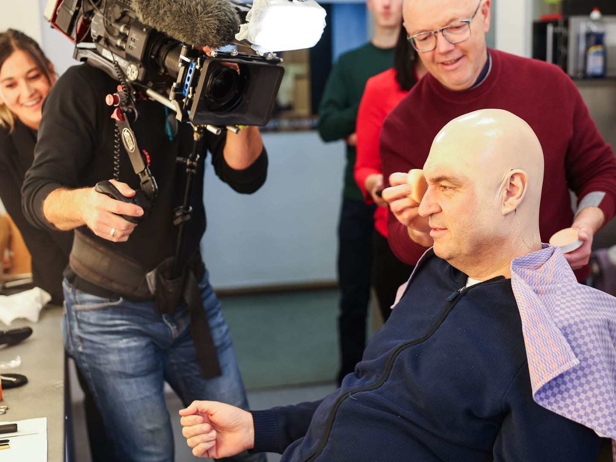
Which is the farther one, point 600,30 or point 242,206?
point 242,206

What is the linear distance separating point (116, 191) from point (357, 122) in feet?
4.17

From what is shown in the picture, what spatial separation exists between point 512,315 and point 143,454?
1.05 m

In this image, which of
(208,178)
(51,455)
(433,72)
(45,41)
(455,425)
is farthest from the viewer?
(208,178)

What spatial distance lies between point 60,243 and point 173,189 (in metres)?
0.52

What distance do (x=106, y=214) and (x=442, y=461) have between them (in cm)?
78

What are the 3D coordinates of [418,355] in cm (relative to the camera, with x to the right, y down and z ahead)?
(19, 21, 126)

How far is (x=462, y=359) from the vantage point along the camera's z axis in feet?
3.88

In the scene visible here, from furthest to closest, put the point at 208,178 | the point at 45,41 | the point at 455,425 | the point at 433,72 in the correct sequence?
the point at 208,178 → the point at 45,41 → the point at 433,72 → the point at 455,425

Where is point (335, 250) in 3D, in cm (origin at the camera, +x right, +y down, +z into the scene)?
(19, 13, 532)

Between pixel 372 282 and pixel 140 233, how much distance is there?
4.40 feet

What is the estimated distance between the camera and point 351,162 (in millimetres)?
3196

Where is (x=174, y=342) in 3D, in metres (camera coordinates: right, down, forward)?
(-0.33, 0.28, 1.90)

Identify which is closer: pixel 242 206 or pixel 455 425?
pixel 455 425

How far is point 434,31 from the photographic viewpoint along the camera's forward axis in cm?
161

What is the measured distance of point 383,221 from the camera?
2.31 meters

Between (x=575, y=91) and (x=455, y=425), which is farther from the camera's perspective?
(x=575, y=91)

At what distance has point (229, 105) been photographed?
1.57m

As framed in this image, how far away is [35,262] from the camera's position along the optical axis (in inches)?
90.8

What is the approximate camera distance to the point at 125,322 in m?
1.79

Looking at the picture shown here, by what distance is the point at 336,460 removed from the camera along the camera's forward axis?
1.23 m

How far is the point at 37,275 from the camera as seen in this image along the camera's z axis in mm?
2330

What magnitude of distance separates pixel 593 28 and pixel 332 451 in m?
2.67
